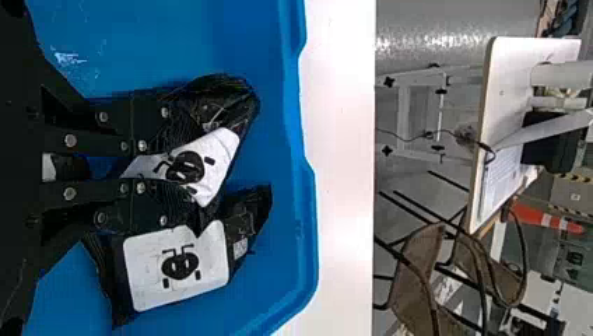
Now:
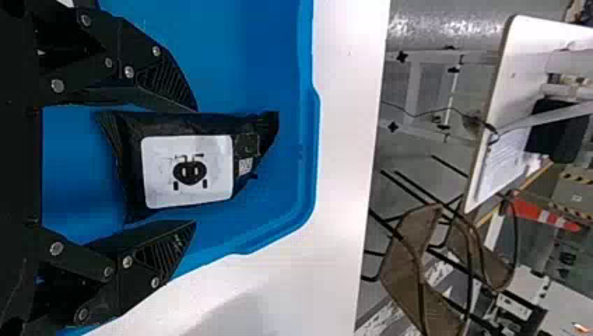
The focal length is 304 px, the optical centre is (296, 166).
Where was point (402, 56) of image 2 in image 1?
[389, 81]
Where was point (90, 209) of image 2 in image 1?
[67, 321]
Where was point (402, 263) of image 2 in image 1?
[411, 286]
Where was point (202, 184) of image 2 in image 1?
[194, 275]
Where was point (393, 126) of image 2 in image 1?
[387, 150]
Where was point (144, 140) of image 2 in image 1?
[126, 241]
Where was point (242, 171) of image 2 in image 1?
[238, 254]
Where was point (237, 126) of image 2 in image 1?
[227, 208]
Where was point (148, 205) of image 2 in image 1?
[136, 308]
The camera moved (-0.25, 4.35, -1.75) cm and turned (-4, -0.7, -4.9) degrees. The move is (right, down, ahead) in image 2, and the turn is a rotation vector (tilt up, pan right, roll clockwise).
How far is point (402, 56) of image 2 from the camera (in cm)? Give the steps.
Match in image 1: (389, 81)
Lens distortion: small
Corrected for the turn = (389, 81) rotated by (4, 0.7, 4.9) degrees = (403, 66)
Disparity in y = 66 - 56 = 10 px
Pixels from centre = 66 - 166 = -100 px
Depth = (focal length * move down - pixels from centre * move ahead) / disparity = (304 * 4.35 - (-100) * (-1.75)) / 10 = (1322.4 - 175) / 10 = 1147.4 / 10 = 114.7 cm
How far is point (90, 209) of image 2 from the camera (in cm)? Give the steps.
Match in image 1: (67, 321)
Lens distortion: small
Corrected for the turn = (67, 321) rotated by (4, 0.7, 4.9) degrees = (68, 275)
Disparity in y = 275 - 209 = 66 px
Pixels from centre = 275 - 166 = 109 px
Depth = (focal length * move down - pixels from centre * move ahead) / disparity = (304 * 4.35 - 109 * (-1.75)) / 66 = (1322.4 - (-190.75)) / 66 = 1513.15 / 66 = 22.9 cm
